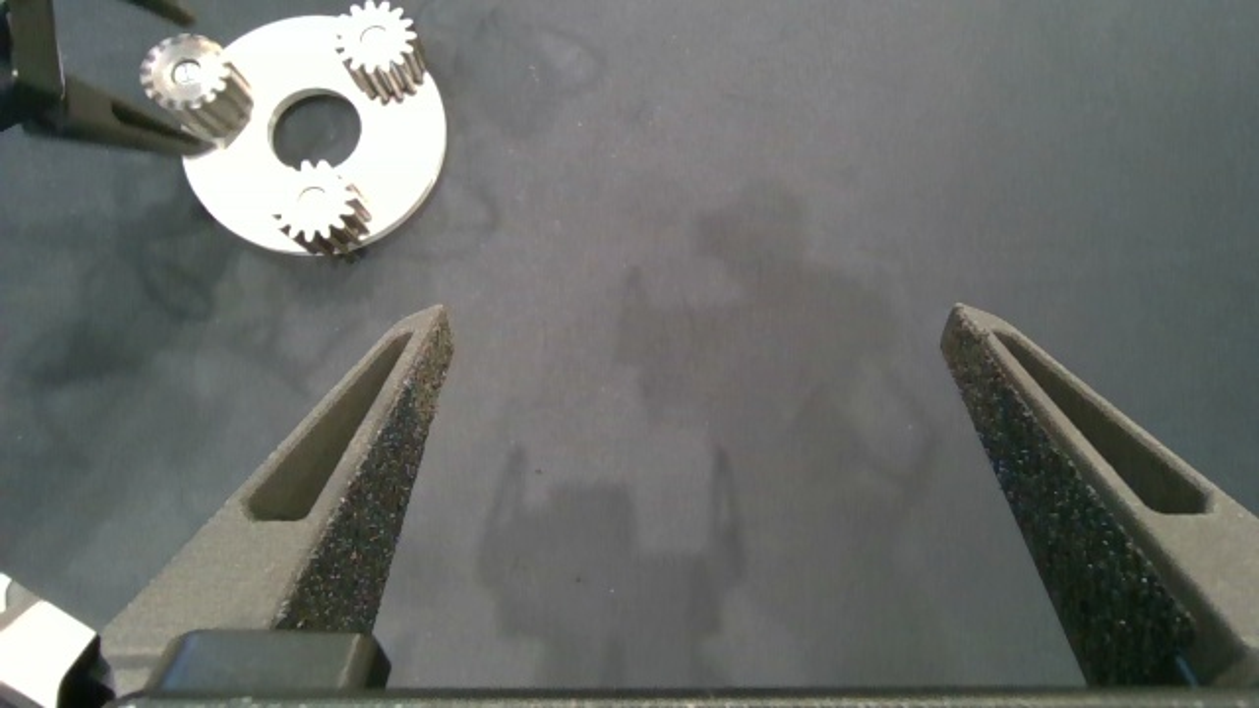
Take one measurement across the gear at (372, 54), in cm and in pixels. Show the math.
Actual span ≈ 3.8 cm
Endpoints: (346, 66), (415, 37)
Span in pixels = sqrt((415 - 346)^2 + (66 - 37)^2) = 75 px
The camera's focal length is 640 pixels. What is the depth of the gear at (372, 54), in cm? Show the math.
Depth = focal length * actual span / span in pixels = 640 * 3.8 / 75 = 32.4 cm
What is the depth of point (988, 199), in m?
0.372
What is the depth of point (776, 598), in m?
0.325
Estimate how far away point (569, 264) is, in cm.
34.8
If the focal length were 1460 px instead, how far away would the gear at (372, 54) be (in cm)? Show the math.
Depth = focal length * actual span / span in pixels = 1460 * 3.8 / 75 = 74.0 cm
